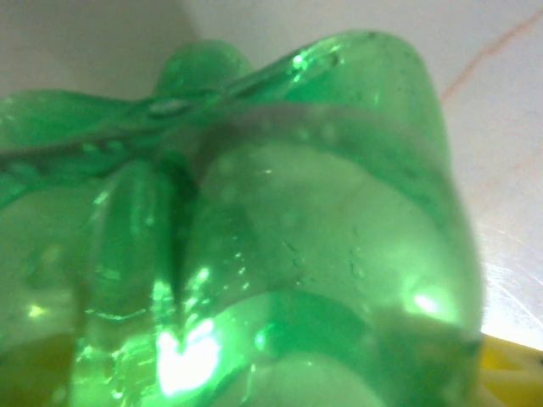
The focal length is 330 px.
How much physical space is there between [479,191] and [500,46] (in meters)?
0.039

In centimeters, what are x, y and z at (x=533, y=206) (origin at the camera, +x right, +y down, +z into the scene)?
(8.2, 0.1, 10.3)

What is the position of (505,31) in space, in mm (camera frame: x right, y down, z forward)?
(51, -37, 71)

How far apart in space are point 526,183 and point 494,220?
0.045 ft

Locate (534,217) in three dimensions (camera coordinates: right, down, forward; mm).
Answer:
(85, 4, 106)

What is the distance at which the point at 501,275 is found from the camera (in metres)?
0.119

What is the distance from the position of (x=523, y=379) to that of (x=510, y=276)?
7.5 centimetres

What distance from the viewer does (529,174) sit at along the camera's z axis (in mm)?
95

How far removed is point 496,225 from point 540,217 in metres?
0.017

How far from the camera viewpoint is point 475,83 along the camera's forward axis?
0.076m

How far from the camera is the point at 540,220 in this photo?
0.107 metres

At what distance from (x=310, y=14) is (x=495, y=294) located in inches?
4.71

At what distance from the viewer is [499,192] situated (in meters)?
0.096

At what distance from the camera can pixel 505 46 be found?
73 millimetres

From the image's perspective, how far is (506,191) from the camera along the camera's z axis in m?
0.097

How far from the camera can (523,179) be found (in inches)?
3.78

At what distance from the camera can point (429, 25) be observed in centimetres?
6.7

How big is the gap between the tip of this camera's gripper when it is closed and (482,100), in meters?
0.078
